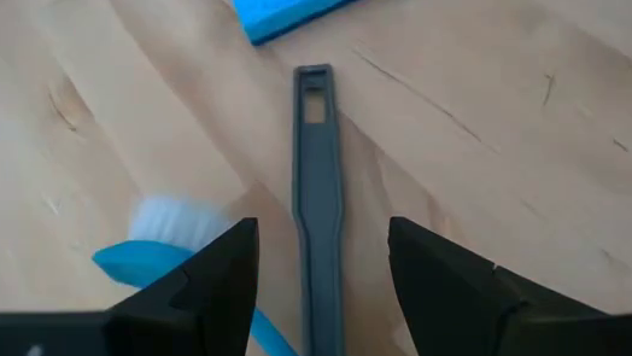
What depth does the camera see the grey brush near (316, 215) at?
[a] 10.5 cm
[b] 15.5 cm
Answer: b
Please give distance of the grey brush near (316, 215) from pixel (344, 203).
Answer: 1.2 cm
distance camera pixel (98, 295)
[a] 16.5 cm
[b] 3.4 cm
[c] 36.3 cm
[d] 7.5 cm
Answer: a
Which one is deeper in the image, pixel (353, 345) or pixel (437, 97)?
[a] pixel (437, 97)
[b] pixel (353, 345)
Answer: a
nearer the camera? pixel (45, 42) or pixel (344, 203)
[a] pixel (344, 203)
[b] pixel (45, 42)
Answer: a
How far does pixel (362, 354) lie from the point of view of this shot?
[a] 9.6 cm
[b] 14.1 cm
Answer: b
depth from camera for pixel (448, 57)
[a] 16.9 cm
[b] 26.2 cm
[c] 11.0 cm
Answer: a
